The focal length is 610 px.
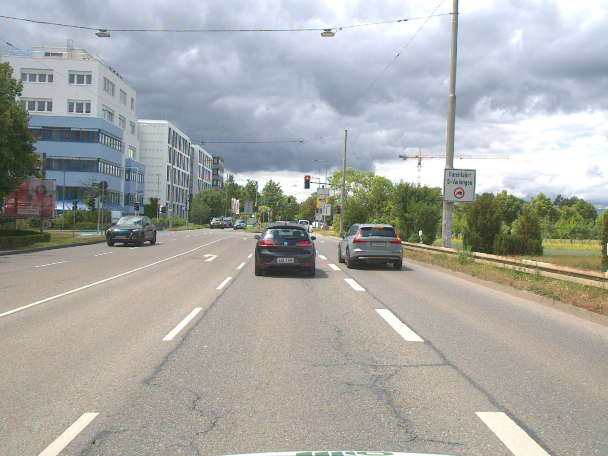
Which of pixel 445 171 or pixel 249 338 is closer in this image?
pixel 249 338

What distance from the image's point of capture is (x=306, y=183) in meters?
64.1

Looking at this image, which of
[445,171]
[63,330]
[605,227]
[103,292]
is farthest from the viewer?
[605,227]

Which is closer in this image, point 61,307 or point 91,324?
point 91,324

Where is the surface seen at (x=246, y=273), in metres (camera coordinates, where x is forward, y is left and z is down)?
(17.99, 1.67, 1.27)

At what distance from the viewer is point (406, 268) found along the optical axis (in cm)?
2143

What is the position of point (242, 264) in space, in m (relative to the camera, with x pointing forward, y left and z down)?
(22.05, 2.20, 1.25)

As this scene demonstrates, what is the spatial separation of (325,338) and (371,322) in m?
1.38

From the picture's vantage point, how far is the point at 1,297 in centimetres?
1228

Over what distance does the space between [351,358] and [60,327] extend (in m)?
4.40

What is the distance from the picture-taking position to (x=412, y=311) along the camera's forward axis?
10.7 metres

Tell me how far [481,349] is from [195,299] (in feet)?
20.5

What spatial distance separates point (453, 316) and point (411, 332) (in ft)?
6.37

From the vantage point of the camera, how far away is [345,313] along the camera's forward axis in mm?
10539

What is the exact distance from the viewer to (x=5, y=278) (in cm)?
1598

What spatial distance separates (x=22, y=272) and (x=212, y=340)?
11855 millimetres

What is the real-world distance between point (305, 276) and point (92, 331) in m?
9.36

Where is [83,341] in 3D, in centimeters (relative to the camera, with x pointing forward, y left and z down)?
(777, 278, 136)

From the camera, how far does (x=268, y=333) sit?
8531 mm

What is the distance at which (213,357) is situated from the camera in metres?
7.01

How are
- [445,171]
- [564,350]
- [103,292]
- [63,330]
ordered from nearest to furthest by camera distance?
[564,350] → [63,330] → [103,292] → [445,171]

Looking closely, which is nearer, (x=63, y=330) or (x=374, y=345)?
(x=374, y=345)

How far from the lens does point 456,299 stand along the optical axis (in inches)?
498
